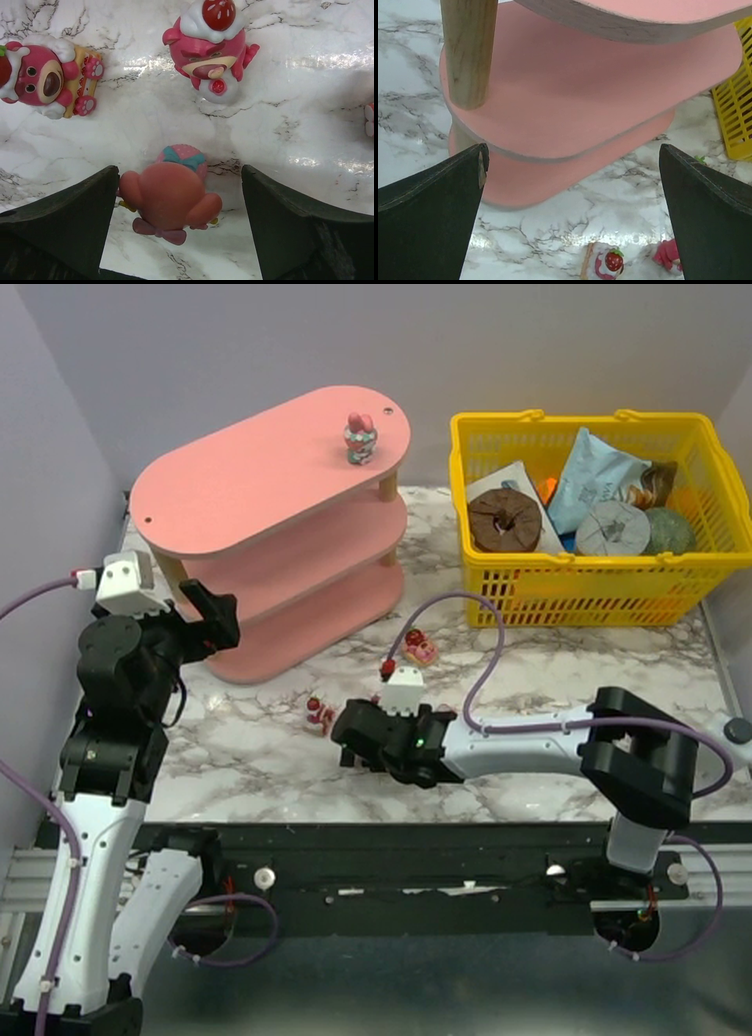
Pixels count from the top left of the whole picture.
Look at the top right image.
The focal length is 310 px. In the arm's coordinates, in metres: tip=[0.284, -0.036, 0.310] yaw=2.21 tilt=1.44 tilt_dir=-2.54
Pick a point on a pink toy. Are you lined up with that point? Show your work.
Pink toy: pixel (668, 256)
Where the gripper would land if it went straight down: (506, 244)
Gap right in the image: about 0.214 m
Gap up in the image: about -0.009 m
Image right, in the arm's axes = (cos(yaw), sin(yaw)) = (cos(2.21), sin(2.21)) = (-0.597, 0.803)
Image up, in the arm's axes = (-sin(yaw), cos(yaw)) = (-0.803, -0.597)
Move = gap right * image right + gap up * image up = 0.214 * (-0.597, 0.803) + (-0.009) * (-0.803, -0.597) = (-0.121, 0.177) m
Target = tip + move = (0.284, -0.036) + (-0.121, 0.177) = (0.163, 0.141) m
Length of the move = sqrt((-0.121)^2 + 0.177^2) = 0.214 m
Lined up (within 0.02 m)? 0.214 >= 0.02, so no
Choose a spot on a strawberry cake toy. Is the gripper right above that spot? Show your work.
Strawberry cake toy: pixel (603, 265)
Where the gripper would land if it went straight down: (506, 244)
Gap right in the image: about 0.110 m
Gap up in the image: about -0.025 m
Image right, in the arm's axes = (cos(yaw), sin(yaw)) = (cos(2.21), sin(2.21)) = (-0.597, 0.803)
Image up, in the arm's axes = (-sin(yaw), cos(yaw)) = (-0.803, -0.597)
Move = gap right * image right + gap up * image up = 0.110 * (-0.597, 0.803) + (-0.025) * (-0.803, -0.597) = (-0.046, 0.103) m
Target = tip + move = (0.284, -0.036) + (-0.046, 0.103) = (0.238, 0.067) m
Length of the move = sqrt((-0.046)^2 + 0.103^2) = 0.113 m
Lined up (within 0.02 m)? 0.113 >= 0.02, so no
